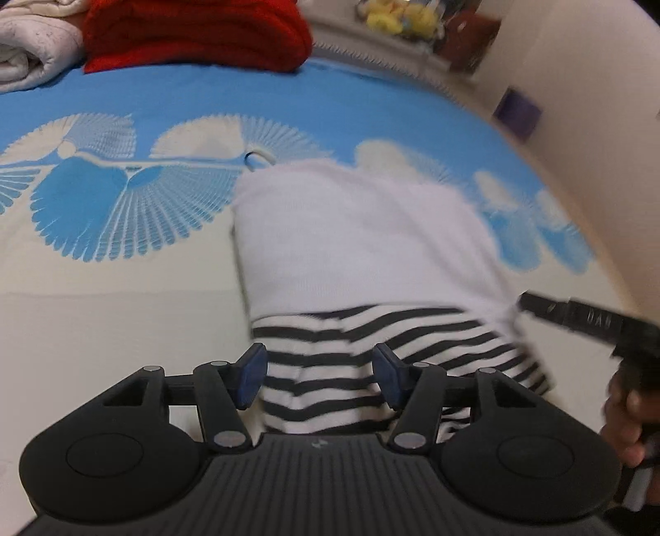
Operator: Are the camera and the spot at pixel column 189, row 246 separated by more than 500 mm? (Y/N)
Robot: N
Operator: Given the spot at pixel column 103, row 251 and the spot at pixel column 204, row 122, return the one closer to the camera.
Robot: The spot at pixel column 103, row 251
Operator: From the camera's point of view, which is nearer: the spot at pixel column 336, row 484 or the spot at pixel column 314, row 65?
Robot: The spot at pixel column 336, row 484
Operator: how far the spot at pixel column 314, row 65 from the spot at pixel column 336, row 484
Robot: 977 mm
